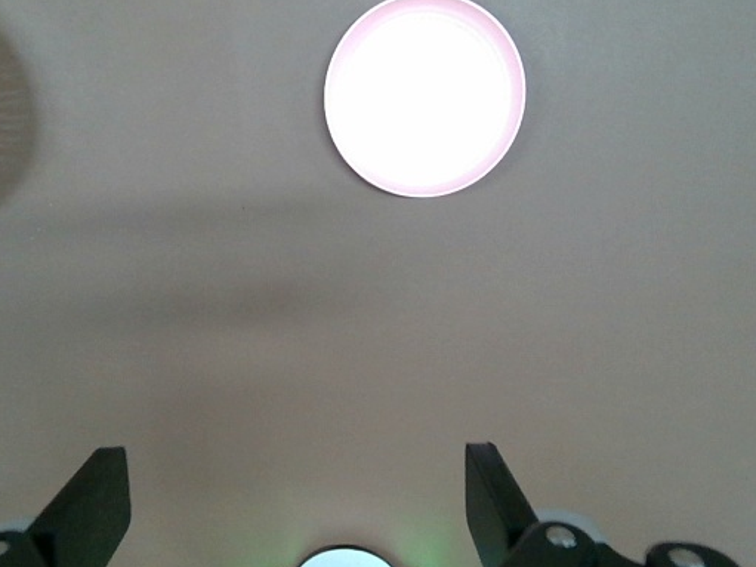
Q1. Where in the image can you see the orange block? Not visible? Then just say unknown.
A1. unknown

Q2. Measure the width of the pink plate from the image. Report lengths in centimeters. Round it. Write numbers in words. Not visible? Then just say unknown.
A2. Twenty centimetres.

